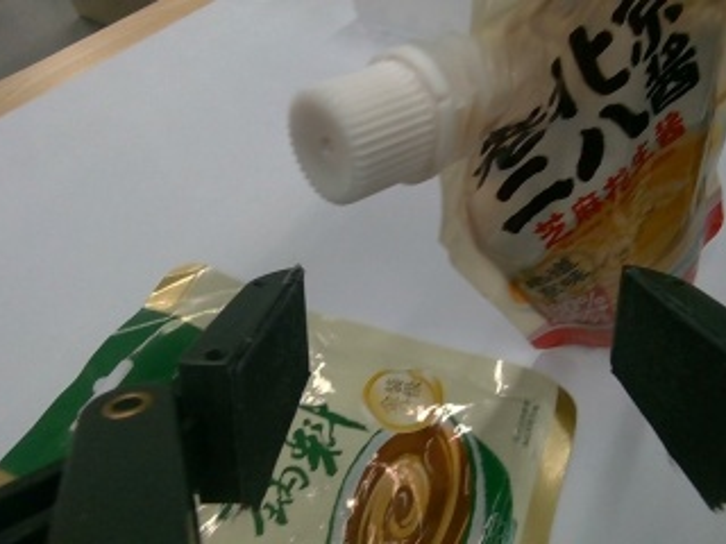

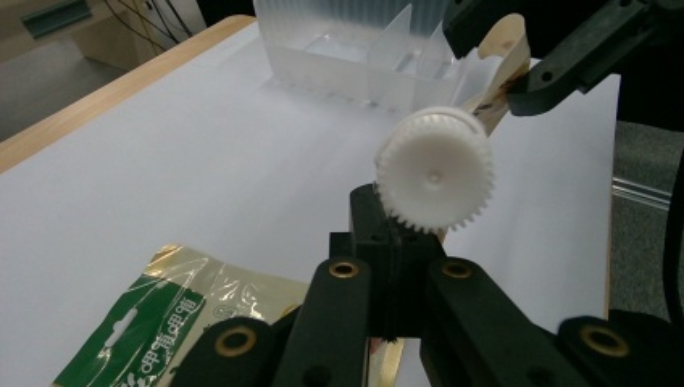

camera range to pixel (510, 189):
299 mm.
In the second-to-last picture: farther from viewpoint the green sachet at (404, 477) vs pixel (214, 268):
Pixel (214, 268).
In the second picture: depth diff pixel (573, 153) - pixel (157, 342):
116 mm.
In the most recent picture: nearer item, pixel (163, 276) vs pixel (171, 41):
Pixel (163, 276).
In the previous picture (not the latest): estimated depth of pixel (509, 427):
170 mm.
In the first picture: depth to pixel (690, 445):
73 mm.
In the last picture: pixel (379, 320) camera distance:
82 mm.
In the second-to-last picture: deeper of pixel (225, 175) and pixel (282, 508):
Pixel (225, 175).
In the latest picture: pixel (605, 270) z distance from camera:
246 mm.
